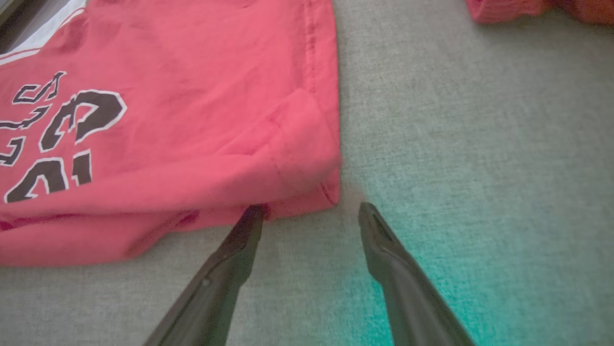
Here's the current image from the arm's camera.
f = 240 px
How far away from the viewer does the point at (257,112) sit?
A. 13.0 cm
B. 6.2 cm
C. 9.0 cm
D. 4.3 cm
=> A
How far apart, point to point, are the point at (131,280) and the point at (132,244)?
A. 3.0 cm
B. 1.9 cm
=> B
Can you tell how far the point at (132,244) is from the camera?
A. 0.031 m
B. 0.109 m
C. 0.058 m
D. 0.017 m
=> B
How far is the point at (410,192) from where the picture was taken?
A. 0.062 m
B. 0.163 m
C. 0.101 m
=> C
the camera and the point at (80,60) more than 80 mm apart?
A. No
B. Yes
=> B
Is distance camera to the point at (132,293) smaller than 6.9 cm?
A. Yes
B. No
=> B
